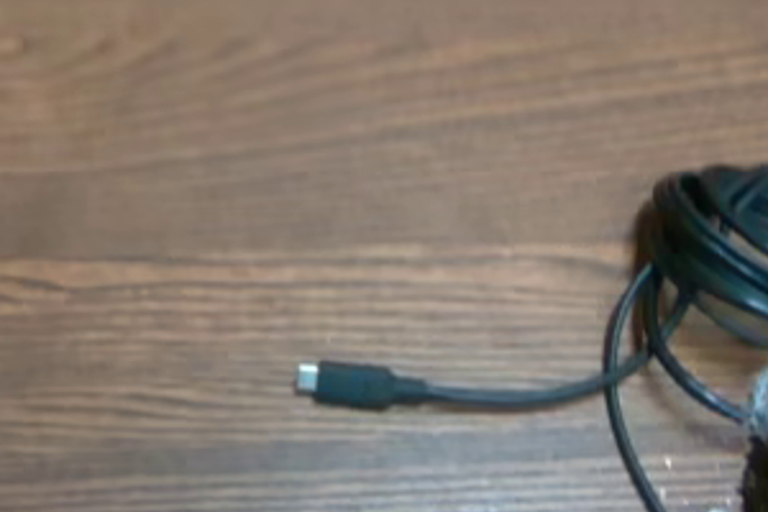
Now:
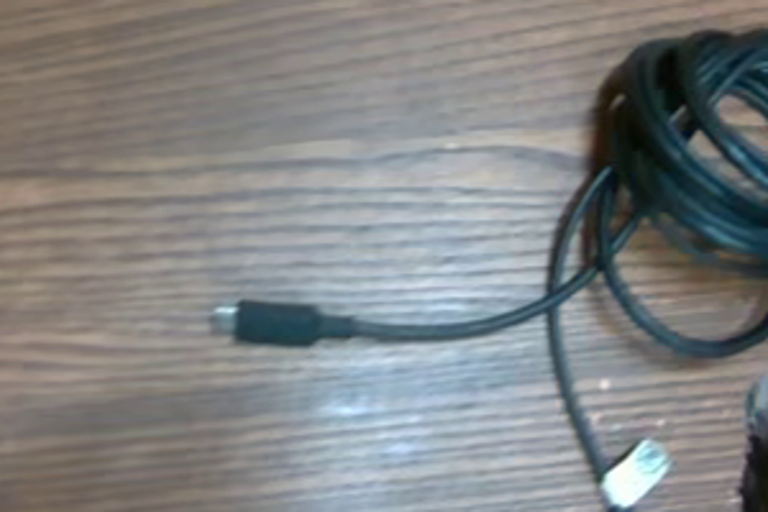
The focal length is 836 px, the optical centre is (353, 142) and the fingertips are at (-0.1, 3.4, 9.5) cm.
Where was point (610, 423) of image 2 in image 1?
[678, 498]
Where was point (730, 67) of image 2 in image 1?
[747, 187]
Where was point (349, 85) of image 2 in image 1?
[416, 205]
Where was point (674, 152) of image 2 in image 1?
[710, 242]
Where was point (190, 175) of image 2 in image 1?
[278, 266]
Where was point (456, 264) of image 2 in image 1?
[518, 350]
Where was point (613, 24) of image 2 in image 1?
[643, 169]
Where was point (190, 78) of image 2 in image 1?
[280, 194]
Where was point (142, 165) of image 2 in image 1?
[236, 256]
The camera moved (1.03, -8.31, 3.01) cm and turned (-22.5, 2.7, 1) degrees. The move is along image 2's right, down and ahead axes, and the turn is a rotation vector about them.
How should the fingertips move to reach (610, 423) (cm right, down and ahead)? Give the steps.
Same point in image 1: (678, 498)
Lens distortion: small
With the camera's turn undone = (678, 498) rotated by (22.5, -2.7, -1) degrees = (613, 143)
Parallax in y = 143 - 423 = -280 px
Pixels from centre = 143 - 142 = 1 px
Depth = (focal length * move down - pixels from centre * move ahead) / parallax = (836 * (-8.31) - 1 * 3.01) / (-280) = (-6947.16 - 3.01) / (-280) = -6950.17 / (-280) = 24.8 cm
Right of the camera = (x - centre x) * depth / focal length = (610 - 353) * 24.8 / 836 = 7.6 cm
Down from the camera = (y - centre y) * depth / focal length = (423 - 142) * 24.8 / 836 = 8.3 cm
From the fingertips = (right, down, depth) - fingertips = (7.6, 8.3, 24.8) - (-0.1, 3.4, 9.5) = (7.7, 4.9, 15.3) cm
If I closed now, would that point be between the fingertips? no
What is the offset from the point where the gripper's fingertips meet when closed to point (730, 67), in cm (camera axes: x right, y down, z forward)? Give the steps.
Same point in image 1: (747, 187)
Lens distortion: small
With the camera's turn undone = (747, 187) rotated by (22.5, -2.7, -1) degrees = (719, -157)
Parallax in y = -157 - 67 = -224 px
Pixels from centre = -157 - 142 = -299 px
Depth = (focal length * move down - pixels from centre * move ahead) / parallax = (836 * (-8.31) - (-299) * 3.01) / (-224) = (-6947.16 - (-899.99)) / (-224) = -6047.17 / (-224) = 27.0 cm
Right of the camera = (x - centre x) * depth / focal length = (730 - 353) * 27.0 / 836 = 12.2 cm
Down from the camera = (y - centre y) * depth / focal length = (67 - 142) * 27.0 / 836 = -2.4 cm
From the fingertips = (right, down, depth) - fingertips = (12.2, -2.4, 27.0) - (-0.1, 3.4, 9.5) = (12.3, -5.8, 17.5) cm
If I closed now, would that point be between the fingertips? no
